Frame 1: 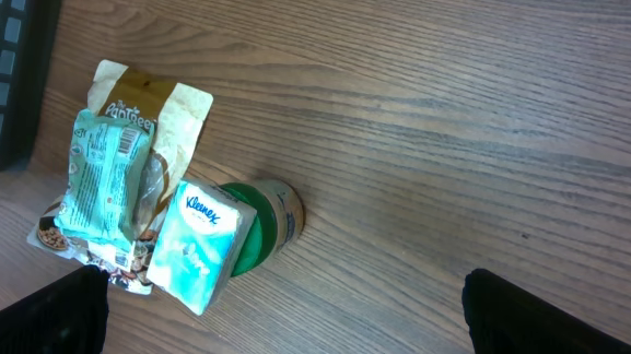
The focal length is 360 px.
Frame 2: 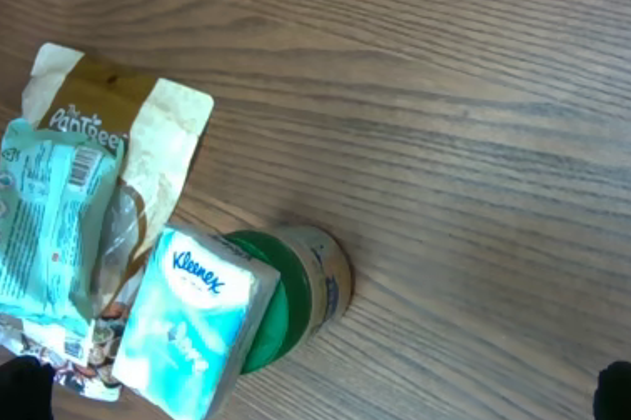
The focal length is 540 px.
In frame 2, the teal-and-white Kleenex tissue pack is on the left.
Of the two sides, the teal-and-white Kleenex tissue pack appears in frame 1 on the left.
